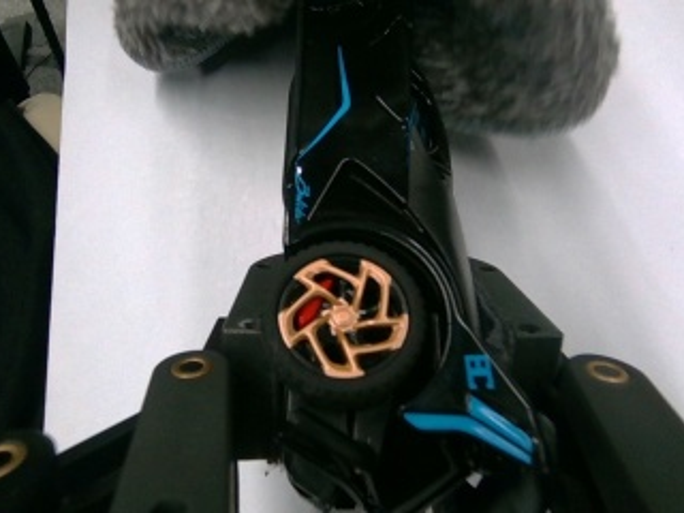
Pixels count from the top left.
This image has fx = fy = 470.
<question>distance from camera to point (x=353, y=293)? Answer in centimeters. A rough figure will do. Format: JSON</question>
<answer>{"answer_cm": 6}</answer>
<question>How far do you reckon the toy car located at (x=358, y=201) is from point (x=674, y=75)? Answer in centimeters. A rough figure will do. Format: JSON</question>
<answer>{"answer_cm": 16}</answer>
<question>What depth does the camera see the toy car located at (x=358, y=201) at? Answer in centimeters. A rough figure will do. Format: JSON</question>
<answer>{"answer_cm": 7}</answer>
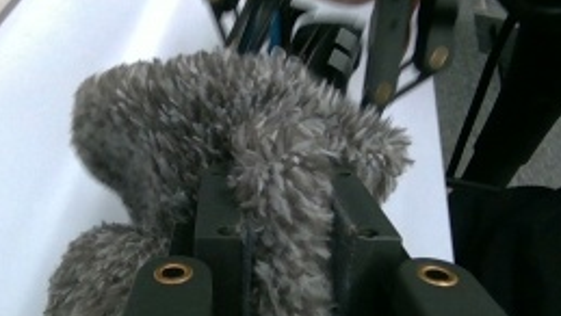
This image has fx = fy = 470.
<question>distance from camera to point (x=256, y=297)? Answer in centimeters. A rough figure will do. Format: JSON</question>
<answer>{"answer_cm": 8}</answer>
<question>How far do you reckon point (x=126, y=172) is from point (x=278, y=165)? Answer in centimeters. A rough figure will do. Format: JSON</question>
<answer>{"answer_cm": 4}</answer>
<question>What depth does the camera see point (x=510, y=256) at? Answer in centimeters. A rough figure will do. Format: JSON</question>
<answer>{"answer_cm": 35}</answer>
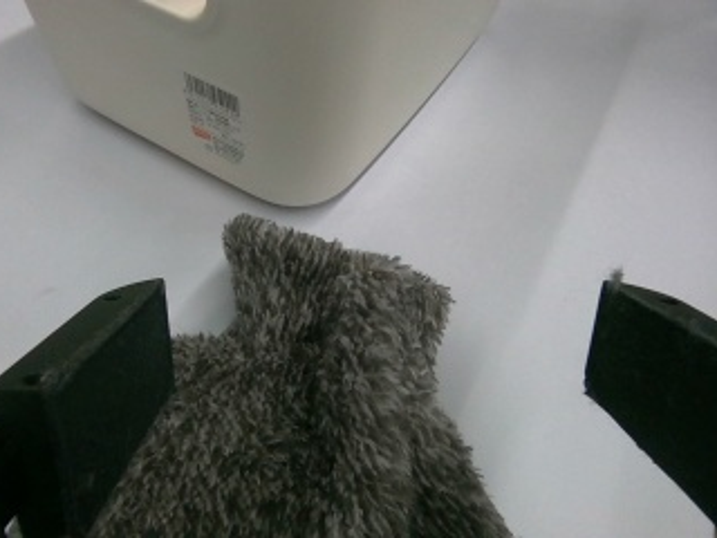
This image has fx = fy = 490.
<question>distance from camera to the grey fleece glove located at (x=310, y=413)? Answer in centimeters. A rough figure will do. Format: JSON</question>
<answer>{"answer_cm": 12}</answer>
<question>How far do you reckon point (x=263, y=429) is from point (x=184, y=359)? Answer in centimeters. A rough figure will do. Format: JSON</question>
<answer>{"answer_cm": 3}</answer>
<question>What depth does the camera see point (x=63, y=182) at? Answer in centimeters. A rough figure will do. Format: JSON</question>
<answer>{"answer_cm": 22}</answer>
